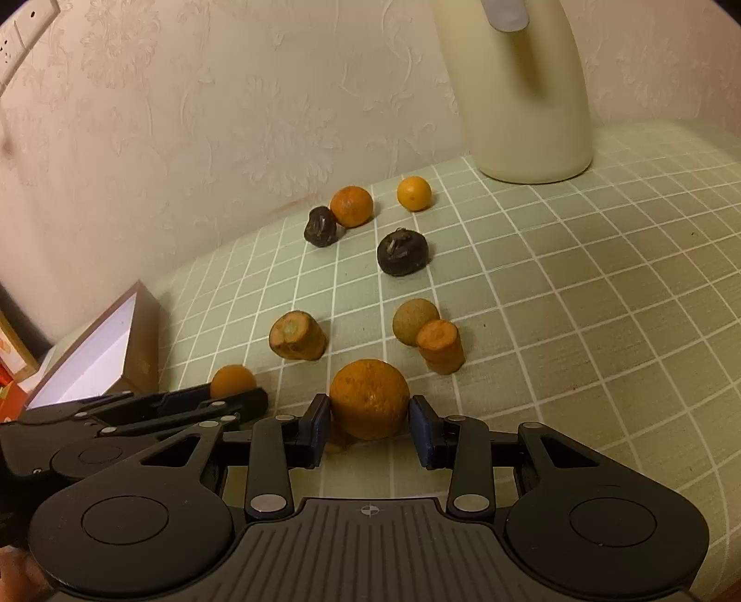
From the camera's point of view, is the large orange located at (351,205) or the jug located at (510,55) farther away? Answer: The large orange.
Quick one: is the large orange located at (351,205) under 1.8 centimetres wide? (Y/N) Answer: N
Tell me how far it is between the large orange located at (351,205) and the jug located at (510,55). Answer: Close to 20.3 centimetres.
